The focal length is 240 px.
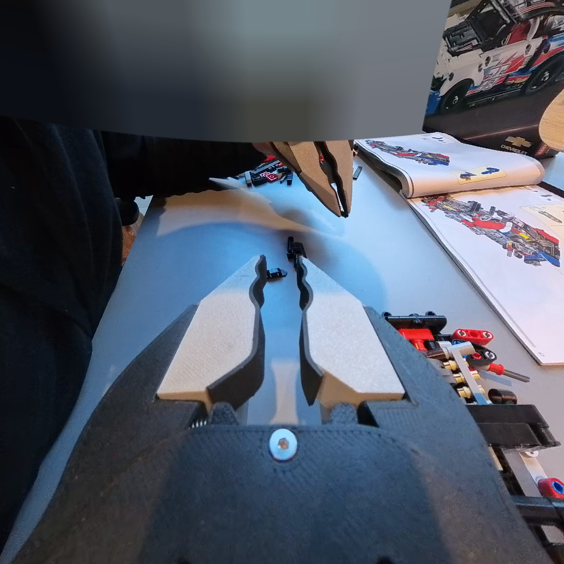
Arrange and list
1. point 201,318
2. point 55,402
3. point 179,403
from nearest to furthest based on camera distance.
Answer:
1. point 179,403
2. point 201,318
3. point 55,402

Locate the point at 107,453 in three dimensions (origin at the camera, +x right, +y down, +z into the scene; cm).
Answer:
(-3.8, 3.7, 5.2)

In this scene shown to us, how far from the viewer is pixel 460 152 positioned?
40.8 centimetres

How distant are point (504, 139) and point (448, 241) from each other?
33.8 cm

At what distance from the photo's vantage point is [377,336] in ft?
0.266

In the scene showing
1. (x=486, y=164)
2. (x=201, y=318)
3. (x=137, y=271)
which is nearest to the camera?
(x=201, y=318)

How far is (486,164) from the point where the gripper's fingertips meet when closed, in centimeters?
39.6

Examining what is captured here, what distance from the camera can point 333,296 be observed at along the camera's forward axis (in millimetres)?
101

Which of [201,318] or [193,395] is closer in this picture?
[193,395]

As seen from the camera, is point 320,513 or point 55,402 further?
point 55,402

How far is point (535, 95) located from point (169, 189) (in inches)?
23.81

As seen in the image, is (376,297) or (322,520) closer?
(322,520)

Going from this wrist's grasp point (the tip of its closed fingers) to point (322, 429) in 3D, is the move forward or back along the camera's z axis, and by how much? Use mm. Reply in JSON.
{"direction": "back", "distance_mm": 100}

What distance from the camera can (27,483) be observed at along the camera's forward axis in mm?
142

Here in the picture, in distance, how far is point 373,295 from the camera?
0.747 ft

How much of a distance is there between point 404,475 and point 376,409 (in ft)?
0.051

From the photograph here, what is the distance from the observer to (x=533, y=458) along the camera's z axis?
12.6 cm

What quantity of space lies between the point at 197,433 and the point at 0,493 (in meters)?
0.173

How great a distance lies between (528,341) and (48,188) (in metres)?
0.390

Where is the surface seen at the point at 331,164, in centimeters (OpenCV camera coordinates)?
(5.5, -13.1, 26.4)

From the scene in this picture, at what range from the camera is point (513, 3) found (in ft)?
1.218

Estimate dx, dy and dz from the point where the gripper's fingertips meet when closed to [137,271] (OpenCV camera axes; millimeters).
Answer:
(-165, 2, 119)

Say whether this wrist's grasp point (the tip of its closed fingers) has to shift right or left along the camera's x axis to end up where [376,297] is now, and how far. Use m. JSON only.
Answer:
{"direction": "right", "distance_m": 0.090}

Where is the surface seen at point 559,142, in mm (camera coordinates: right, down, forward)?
(354, -178, 302)

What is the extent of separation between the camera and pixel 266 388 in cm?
17.4

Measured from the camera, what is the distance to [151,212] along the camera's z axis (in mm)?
362

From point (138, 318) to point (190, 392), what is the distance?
0.646ft
